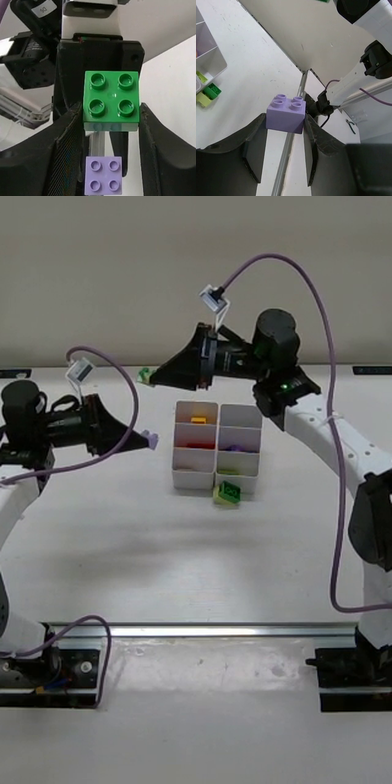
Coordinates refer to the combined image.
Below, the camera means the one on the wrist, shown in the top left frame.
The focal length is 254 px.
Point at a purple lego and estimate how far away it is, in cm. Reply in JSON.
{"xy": [104, 175], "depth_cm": 21.5}
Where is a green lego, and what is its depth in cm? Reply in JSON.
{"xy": [112, 101], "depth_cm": 13.9}
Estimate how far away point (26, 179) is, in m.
0.055
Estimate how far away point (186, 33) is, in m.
0.757
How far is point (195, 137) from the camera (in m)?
0.513
